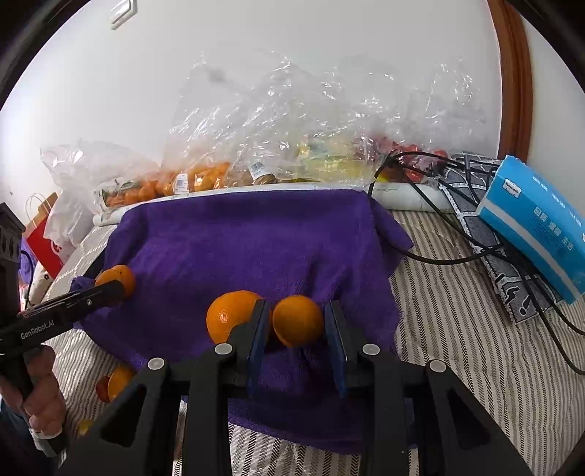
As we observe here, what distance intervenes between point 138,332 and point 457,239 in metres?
0.34

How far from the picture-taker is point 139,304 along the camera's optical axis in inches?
7.39

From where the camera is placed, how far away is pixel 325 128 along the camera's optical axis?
272 millimetres

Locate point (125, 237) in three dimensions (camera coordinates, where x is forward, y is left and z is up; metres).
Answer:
(0.251, 0.244, 0.017)

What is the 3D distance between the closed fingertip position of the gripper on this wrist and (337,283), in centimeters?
5.2

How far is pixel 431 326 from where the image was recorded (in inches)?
5.40

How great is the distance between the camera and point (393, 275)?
178mm

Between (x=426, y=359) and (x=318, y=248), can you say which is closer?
(x=426, y=359)

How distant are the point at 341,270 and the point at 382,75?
13.39 inches

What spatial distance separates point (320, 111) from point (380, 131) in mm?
92

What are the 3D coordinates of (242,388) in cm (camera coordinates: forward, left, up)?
(6.2, 1.8, -4.6)

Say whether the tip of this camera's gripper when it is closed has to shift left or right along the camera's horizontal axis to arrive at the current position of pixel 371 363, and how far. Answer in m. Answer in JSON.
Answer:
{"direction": "right", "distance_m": 0.025}

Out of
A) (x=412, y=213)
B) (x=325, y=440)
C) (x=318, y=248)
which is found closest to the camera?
(x=325, y=440)

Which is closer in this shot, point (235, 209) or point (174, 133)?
point (235, 209)

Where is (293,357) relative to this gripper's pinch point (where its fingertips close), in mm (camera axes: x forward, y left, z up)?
(4, 3, -33)

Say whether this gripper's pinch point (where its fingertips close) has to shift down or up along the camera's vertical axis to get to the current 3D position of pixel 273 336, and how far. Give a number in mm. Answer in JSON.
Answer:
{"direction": "down", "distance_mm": 23}

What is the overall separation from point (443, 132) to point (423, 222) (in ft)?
0.62

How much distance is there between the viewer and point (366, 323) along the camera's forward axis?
111 mm

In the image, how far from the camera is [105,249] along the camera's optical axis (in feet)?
0.75

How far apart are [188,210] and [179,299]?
0.443 ft

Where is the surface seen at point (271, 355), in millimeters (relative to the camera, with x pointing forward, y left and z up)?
(137, 17, -70)

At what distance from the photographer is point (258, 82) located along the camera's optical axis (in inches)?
11.68

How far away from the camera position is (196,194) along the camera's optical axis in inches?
11.15

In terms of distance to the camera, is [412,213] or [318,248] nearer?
[318,248]

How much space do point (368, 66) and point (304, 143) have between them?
0.20 meters

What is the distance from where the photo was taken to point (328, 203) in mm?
225

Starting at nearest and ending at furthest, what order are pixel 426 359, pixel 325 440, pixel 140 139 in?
pixel 325 440, pixel 426 359, pixel 140 139
